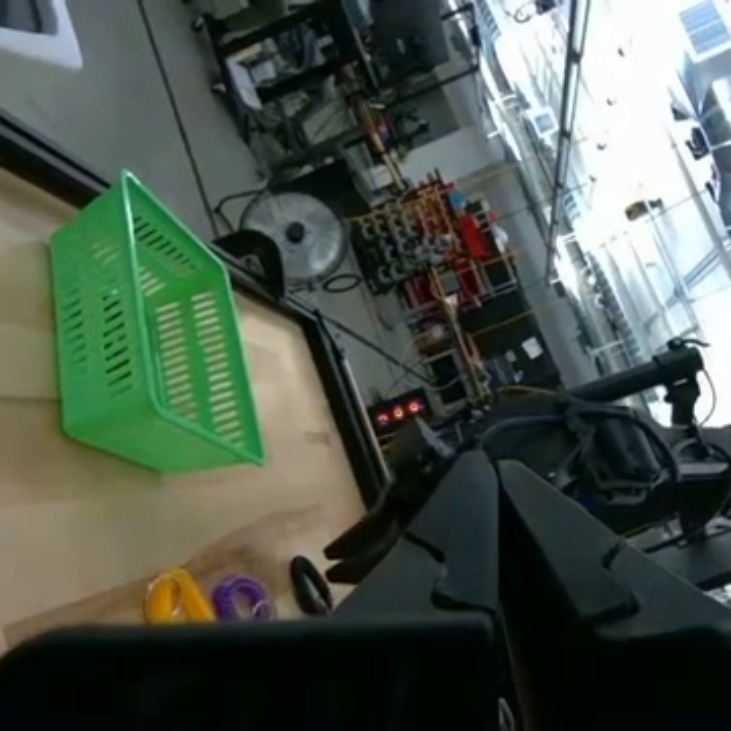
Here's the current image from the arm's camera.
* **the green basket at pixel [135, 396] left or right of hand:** left
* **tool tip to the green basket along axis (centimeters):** 19.1
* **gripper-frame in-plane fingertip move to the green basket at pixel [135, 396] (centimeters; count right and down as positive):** [-15.6, 6.2]
